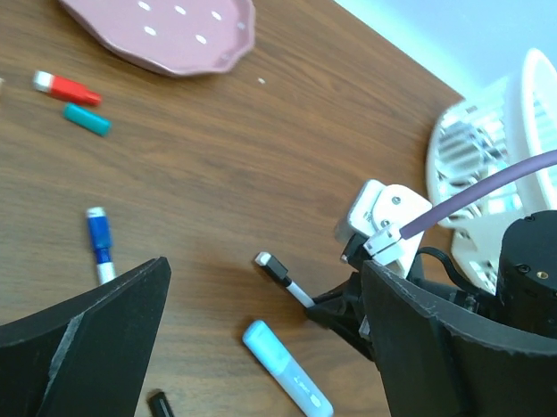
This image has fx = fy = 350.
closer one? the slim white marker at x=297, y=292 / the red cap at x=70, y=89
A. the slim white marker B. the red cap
B
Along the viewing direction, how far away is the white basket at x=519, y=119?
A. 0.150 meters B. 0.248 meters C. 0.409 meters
C
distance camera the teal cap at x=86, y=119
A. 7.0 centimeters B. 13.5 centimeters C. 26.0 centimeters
C
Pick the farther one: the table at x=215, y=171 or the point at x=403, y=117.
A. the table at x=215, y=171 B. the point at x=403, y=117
B
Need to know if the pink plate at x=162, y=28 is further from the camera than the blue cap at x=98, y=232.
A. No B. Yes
B
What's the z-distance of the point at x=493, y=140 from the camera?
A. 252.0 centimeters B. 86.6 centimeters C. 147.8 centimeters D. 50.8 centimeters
D
